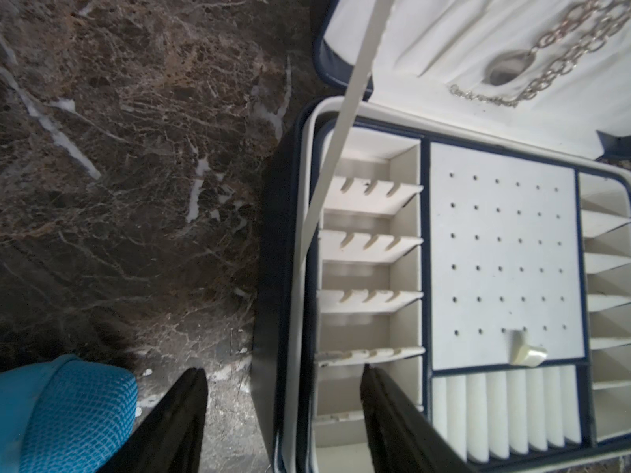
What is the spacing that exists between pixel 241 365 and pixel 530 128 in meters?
0.22

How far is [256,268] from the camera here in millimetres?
169

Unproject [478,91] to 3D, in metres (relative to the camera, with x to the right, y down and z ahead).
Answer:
(0.086, -0.073, 0.152)

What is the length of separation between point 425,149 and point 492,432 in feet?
0.44

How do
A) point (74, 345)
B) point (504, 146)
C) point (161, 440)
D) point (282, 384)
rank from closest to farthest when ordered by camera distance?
1. point (161, 440)
2. point (282, 384)
3. point (74, 345)
4. point (504, 146)

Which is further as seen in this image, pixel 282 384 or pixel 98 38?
pixel 98 38

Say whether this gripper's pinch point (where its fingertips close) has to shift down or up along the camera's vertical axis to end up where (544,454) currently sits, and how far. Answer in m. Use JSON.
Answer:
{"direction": "down", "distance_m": 0.055}

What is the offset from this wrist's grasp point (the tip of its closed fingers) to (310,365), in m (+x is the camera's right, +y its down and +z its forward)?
(0.009, -0.003, 0.004)

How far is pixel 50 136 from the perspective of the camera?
12.7 centimetres

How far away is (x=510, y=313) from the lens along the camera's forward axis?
150 mm

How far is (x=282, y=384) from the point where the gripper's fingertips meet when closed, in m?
0.007

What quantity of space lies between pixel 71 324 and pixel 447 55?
0.23 m

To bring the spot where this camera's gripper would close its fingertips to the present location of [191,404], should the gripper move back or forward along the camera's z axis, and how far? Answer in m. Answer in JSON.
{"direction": "back", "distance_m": 0.026}

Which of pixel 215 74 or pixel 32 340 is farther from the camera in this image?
pixel 215 74

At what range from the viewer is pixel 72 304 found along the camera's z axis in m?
0.13

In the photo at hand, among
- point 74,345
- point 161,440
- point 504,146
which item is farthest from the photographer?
point 504,146

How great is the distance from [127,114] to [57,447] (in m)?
0.15

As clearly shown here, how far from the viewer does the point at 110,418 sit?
0.10 m

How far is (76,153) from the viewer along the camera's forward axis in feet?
0.43

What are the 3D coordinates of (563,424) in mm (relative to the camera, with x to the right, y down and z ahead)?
(129, 93, 160)

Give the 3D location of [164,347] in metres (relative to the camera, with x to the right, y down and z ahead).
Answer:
(-0.088, 0.060, 0.146)

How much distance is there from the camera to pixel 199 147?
0.16 metres

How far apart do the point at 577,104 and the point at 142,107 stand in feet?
0.82

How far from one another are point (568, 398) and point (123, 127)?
0.28 m

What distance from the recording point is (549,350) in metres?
0.16

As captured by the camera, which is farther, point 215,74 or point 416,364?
point 215,74

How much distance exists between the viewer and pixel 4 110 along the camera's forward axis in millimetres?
120
